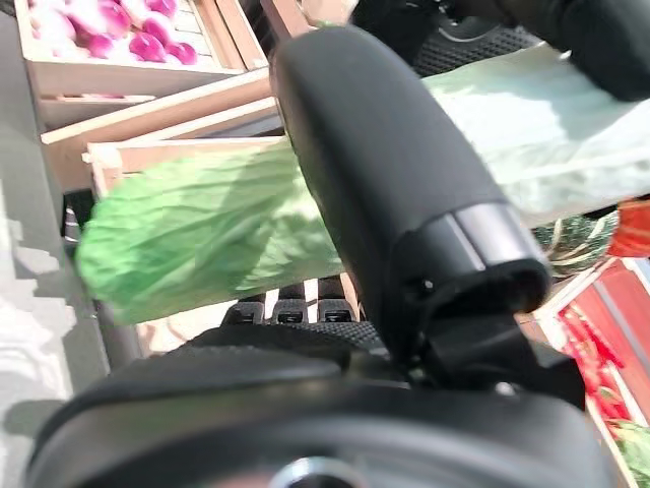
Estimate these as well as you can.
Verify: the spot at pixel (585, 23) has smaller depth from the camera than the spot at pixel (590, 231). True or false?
True
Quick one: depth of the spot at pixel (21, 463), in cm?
53.5
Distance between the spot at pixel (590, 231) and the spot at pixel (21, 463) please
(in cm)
97.9
